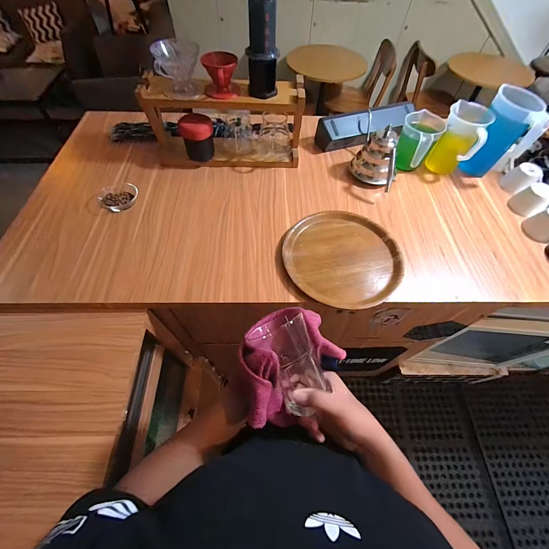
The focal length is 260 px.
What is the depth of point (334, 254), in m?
0.657
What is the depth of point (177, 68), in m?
0.617
